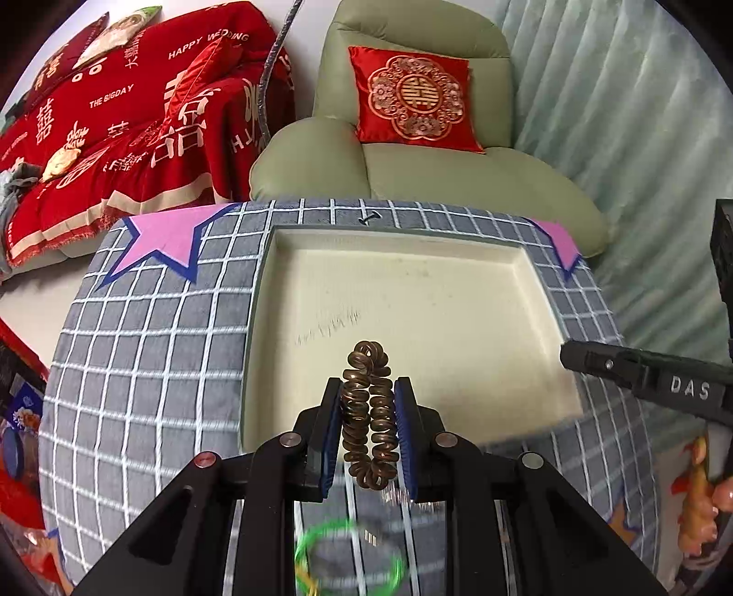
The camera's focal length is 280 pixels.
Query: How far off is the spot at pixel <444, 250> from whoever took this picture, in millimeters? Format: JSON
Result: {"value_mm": 297}
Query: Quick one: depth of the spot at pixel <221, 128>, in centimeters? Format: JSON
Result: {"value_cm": 48.6}
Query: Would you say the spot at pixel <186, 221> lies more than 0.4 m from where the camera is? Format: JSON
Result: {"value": false}
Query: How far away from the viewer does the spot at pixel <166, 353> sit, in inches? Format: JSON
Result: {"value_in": 8.0}
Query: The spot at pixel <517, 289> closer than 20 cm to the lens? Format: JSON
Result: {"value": false}
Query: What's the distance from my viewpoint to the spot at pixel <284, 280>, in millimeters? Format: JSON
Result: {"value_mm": 258}
